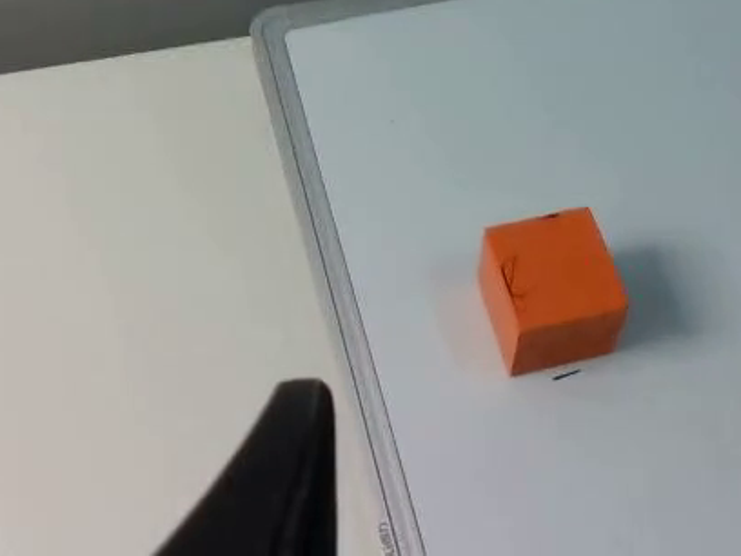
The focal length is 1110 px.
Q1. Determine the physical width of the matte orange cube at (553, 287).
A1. roughly 6.3 centimeters

